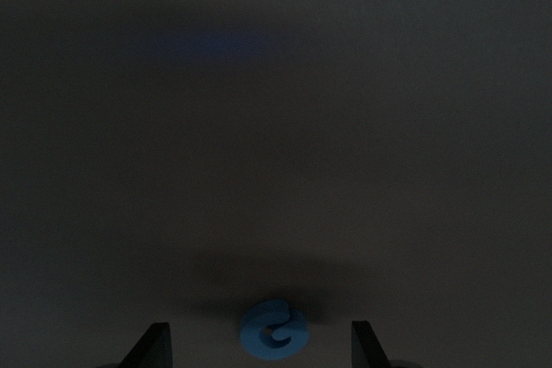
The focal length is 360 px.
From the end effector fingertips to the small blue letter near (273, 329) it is 6 mm.
